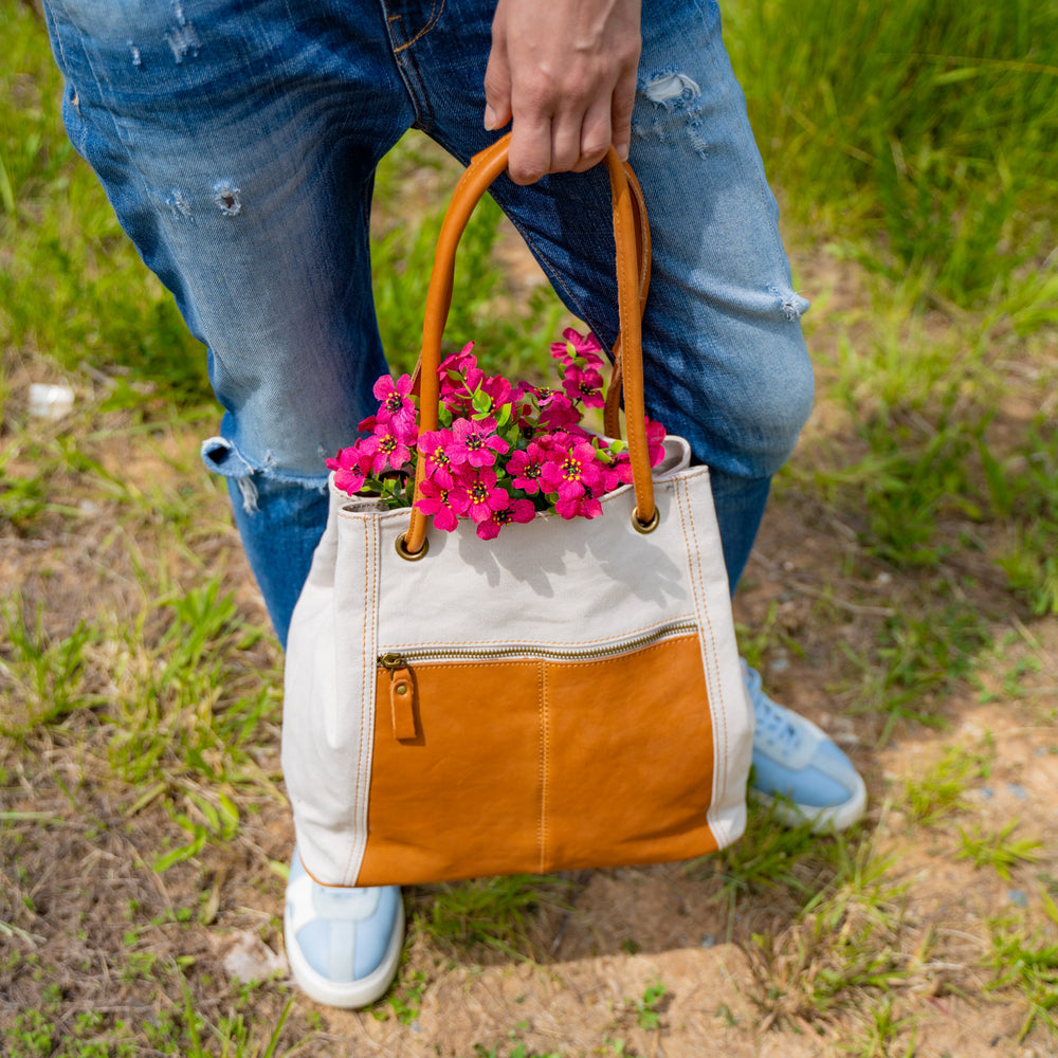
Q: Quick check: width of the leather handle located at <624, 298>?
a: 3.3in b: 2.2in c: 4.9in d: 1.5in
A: c: 4.9in
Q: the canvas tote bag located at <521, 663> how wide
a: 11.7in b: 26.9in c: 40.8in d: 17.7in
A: a: 11.7in
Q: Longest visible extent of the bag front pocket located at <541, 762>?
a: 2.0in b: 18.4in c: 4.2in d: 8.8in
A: d: 8.8in
